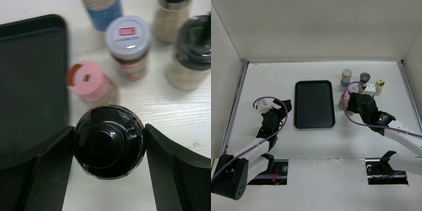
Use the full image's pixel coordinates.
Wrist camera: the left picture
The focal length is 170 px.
Okay, the pink-capped bottle near 88,83 versus the blue-labelled bottle near 102,7: which one's closer to the camera? -> The pink-capped bottle.
Between the black-capped tan jar near 200,41 and the blue-labelled bottle near 102,7, what's the distance? -> 14.6 cm.
How much larger is the depth of the red label near 127,37 than that of the black-capped tan jar near 200,41? -> 4.2 cm.
Find the depth of the black-capped bottle near 107,149. -> 11.5 cm.
Work out which of point 58,200 and point 41,202 is closer to the camera. -> Point 41,202.
From where the camera stands, is point 103,127 or point 180,128 closer? -> Point 103,127.
how far the black-capped bottle near 107,149 from the pink-capped bottle near 88,83 -> 11.8 cm.
Estimate the true distance between point 178,101 and the red label near 127,37. -> 13.9 cm.
